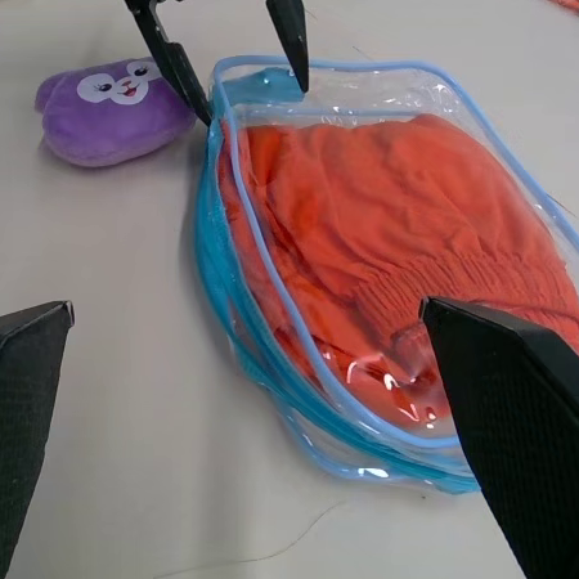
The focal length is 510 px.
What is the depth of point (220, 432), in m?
0.208
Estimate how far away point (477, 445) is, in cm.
8.0
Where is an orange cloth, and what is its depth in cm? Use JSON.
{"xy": [382, 215], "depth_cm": 24.4}
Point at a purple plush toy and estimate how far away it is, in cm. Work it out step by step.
Position in the image: (113, 112)
Opposite edges: (44, 130), (177, 95)
Apparent size = √((177 - 44)² + (130 - 95)²) = 138 px
Actual size ≈ 7.6 cm
Depth = focal length · actual size / apparent size = 510 · 7.6 / 138 = 28.1 cm
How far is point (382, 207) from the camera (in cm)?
24.7
